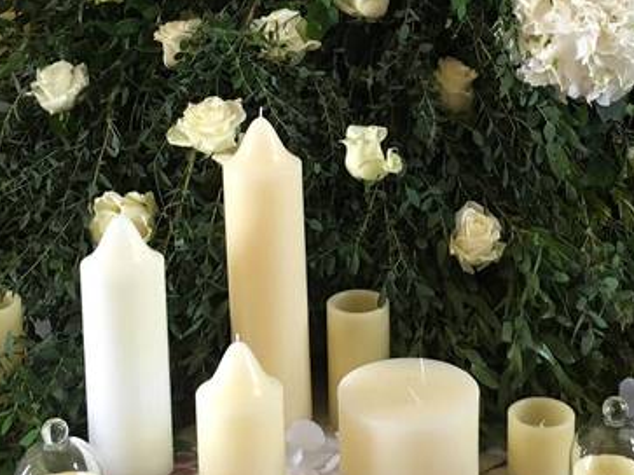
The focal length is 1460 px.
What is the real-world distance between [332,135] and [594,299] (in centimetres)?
38

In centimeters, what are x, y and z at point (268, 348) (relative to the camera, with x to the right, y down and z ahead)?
(-6, 13, 173)

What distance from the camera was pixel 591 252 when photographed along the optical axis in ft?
5.67

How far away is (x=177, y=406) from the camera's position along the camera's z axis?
184 cm

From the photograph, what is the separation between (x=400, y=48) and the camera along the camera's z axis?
177 centimetres

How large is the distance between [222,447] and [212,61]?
506 mm

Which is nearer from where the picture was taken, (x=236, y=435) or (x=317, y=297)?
(x=236, y=435)

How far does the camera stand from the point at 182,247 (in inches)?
69.6

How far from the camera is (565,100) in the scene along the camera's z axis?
5.74ft

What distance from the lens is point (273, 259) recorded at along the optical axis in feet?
5.54

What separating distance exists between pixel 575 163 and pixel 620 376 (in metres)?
0.27

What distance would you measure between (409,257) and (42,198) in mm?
459

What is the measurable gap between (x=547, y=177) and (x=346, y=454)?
42 cm

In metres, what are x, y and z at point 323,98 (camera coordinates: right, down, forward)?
(0.01, -0.17, 1.80)

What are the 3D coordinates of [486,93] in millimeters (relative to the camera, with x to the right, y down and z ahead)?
(207, -176, 1766)

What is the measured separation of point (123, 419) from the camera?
166 cm

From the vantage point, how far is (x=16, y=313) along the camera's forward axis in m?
1.79

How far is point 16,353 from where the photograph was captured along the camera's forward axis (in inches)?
69.3

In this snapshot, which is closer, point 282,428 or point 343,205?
point 282,428

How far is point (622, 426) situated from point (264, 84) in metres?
0.60

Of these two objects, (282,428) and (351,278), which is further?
(351,278)
